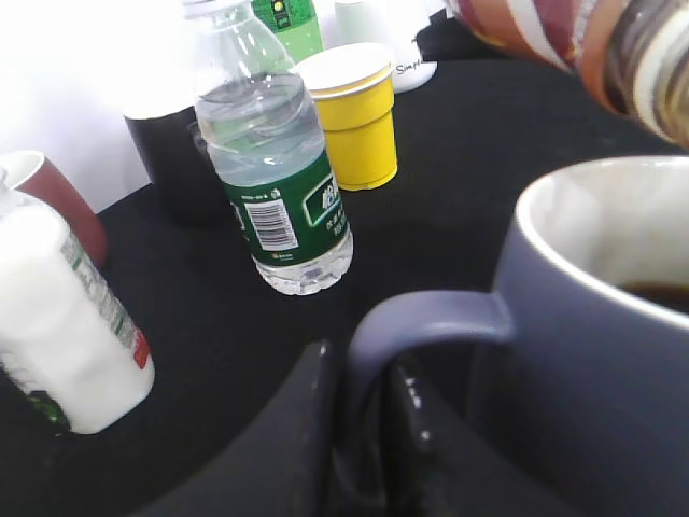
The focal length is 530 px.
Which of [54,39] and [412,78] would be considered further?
[412,78]

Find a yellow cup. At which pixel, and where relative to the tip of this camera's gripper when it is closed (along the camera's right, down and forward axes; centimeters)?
(354, 113), offset (0.4, -11.7, 22.2)

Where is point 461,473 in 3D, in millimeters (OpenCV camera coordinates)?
(15, 30, 70)

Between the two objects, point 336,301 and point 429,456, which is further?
point 336,301

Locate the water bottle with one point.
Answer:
(273, 171)

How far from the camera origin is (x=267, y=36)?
0.814ft

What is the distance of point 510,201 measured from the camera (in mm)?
325

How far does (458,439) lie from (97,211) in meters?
0.430

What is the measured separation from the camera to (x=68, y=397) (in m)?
0.239

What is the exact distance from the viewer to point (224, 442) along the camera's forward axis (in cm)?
23.4

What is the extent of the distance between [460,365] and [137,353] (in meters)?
0.155

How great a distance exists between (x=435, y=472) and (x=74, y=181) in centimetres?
43.0

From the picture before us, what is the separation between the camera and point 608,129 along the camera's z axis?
365 millimetres

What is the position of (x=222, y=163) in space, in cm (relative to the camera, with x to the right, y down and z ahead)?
(-6.0, -3.8, 26.0)

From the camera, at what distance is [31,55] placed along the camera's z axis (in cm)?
38.5

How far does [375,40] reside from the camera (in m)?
0.485

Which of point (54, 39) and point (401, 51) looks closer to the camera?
point (54, 39)

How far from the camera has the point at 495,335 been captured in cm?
8.9

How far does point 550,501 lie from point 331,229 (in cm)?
22.9
